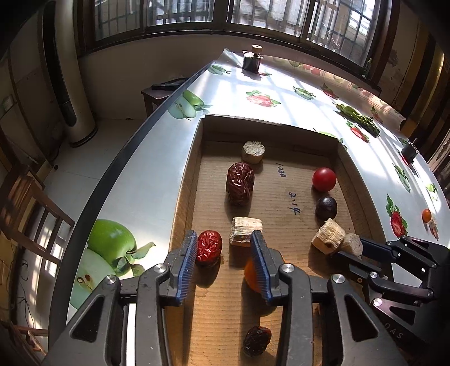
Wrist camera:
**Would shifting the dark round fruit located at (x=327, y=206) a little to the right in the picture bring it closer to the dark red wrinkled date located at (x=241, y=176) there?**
no

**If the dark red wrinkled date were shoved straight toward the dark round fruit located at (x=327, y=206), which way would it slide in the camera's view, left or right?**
right

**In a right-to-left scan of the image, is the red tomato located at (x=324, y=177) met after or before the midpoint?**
before

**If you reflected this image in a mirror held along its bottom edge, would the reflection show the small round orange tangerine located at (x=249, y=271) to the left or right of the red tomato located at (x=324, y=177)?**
left

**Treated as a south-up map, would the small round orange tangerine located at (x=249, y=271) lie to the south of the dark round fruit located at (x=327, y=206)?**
no

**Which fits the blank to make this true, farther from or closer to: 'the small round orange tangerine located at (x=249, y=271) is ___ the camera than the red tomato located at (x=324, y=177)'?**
closer to

